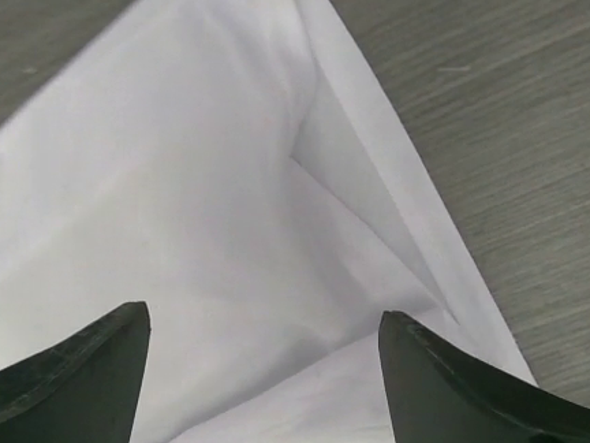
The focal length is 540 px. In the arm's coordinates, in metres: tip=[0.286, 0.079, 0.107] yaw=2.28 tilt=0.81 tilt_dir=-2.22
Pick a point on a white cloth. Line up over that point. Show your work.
White cloth: at (219, 170)
Where the gripper would land: (310, 282)
Gap right in the picture ≈ -0.041 m
Gap up in the picture ≈ 0.049 m
Picture right, in the arm's axes = (cos(yaw), sin(yaw)) = (cos(2.28), sin(2.28)) = (-0.651, 0.759)
Picture up, in the arm's axes = (-sin(yaw), cos(yaw)) = (-0.759, -0.651)
Move = gap right × picture right + gap up × picture up = -0.041 × (-0.651, 0.759) + 0.049 × (-0.759, -0.651) = (-0.010, -0.063) m
Target = tip + move = (0.286, 0.079) + (-0.010, -0.063) = (0.276, 0.016) m
Length of the move = √((-0.010)² + (-0.063)²) = 0.064 m
Lined up before moving (within 0.02 m)? 0.064 ≥ 0.02, so no
